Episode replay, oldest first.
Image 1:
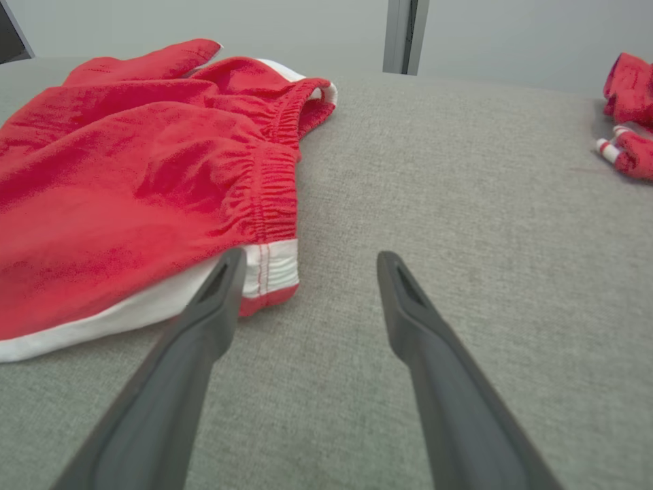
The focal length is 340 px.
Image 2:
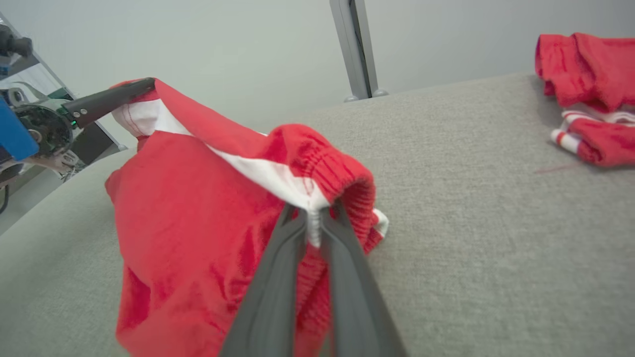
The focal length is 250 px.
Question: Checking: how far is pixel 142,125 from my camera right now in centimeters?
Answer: 25.2

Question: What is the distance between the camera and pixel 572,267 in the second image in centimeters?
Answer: 10.5

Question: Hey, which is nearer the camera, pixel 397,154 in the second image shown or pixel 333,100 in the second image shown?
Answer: pixel 397,154 in the second image shown

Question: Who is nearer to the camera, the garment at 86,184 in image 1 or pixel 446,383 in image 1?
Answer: pixel 446,383 in image 1

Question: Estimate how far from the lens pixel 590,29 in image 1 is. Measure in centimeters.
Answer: 48.7

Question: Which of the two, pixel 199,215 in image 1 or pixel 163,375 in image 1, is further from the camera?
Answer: pixel 199,215 in image 1

